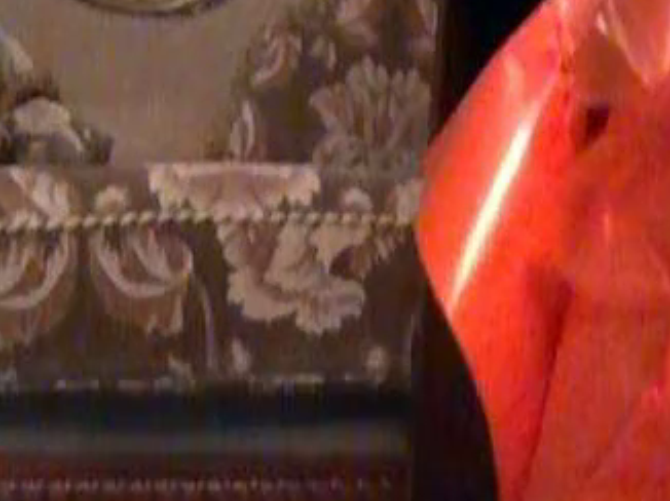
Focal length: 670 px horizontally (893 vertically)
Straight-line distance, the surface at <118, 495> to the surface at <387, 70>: 3.0ft.
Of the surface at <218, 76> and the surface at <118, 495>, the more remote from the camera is the surface at <218, 76>.
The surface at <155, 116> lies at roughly 5.4ft from the camera.
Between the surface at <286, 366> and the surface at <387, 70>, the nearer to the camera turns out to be the surface at <286, 366>.
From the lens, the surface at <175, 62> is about 5.6ft away.
